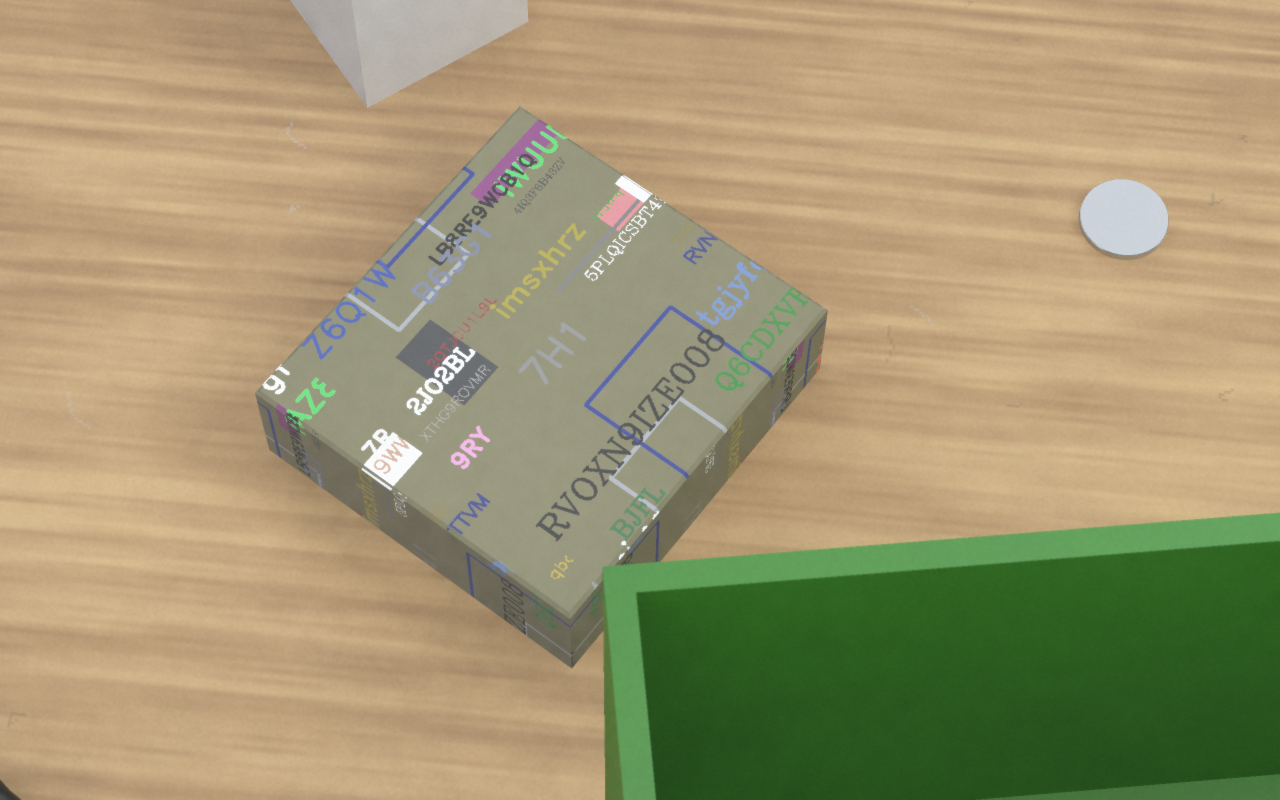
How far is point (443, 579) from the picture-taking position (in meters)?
0.57

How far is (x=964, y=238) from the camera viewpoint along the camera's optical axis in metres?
0.60

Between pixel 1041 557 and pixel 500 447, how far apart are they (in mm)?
143

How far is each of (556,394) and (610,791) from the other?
0.09 metres

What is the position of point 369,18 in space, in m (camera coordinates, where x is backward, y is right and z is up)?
(-0.591, -0.056, 0.079)

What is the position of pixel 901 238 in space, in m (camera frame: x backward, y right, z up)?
(-0.605, 0.055, 0.034)

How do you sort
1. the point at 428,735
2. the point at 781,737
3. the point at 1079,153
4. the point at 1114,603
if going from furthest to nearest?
the point at 1079,153 > the point at 428,735 > the point at 781,737 > the point at 1114,603

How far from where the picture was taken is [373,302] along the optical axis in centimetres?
56.6

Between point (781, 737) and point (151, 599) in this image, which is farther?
point (151, 599)

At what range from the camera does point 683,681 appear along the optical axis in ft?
1.56

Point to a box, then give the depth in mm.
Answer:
[542,380], 559 mm

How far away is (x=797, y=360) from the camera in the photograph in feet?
1.87

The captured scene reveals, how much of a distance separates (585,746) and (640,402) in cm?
6.8

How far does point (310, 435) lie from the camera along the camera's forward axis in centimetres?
55.5

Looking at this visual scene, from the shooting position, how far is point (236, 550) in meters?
0.57

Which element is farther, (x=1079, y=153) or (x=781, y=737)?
(x=1079, y=153)

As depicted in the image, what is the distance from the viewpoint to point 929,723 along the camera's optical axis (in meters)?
0.51

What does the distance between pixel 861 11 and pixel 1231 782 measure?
191 mm
